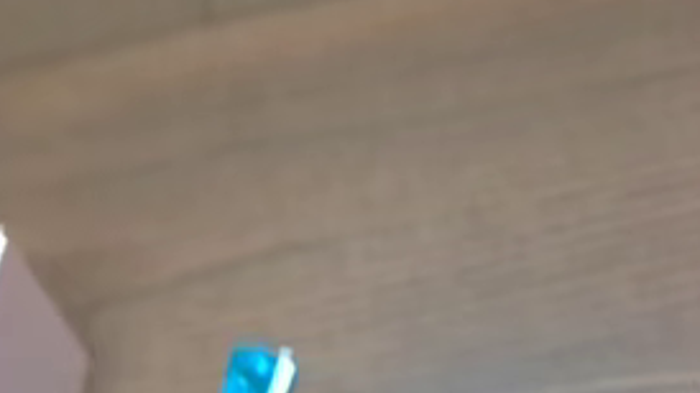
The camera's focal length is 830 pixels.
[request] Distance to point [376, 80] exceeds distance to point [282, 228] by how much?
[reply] I'd say 79 millimetres.
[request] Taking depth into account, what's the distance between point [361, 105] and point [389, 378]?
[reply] 209 millimetres
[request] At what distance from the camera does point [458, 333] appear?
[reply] Point [458, 333] sits about 421 millimetres away.
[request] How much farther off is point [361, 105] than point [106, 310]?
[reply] Just about 85 millimetres.
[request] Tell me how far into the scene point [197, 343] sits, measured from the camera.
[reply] 446 millimetres or so.
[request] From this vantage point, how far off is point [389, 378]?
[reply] About 411 millimetres.
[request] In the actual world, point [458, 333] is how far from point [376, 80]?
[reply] Roughly 214 millimetres in a straight line.
